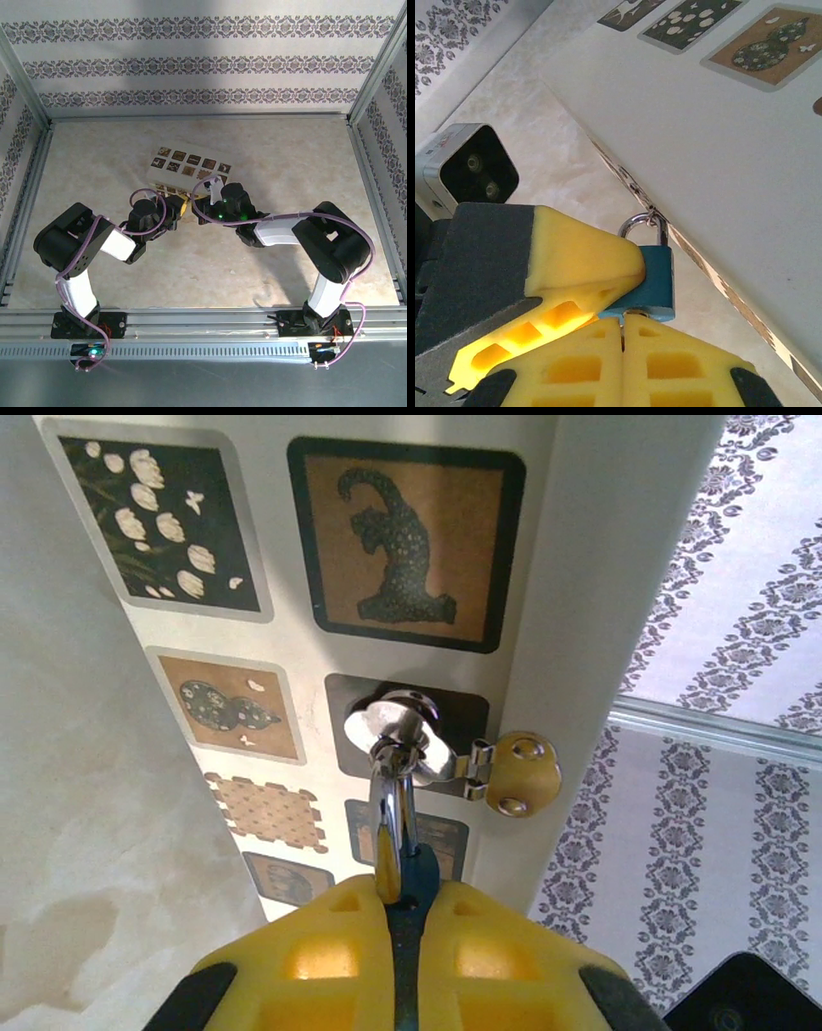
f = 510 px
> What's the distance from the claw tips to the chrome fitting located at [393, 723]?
Roughly 3.5 centimetres
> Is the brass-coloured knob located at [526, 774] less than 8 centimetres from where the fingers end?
Yes
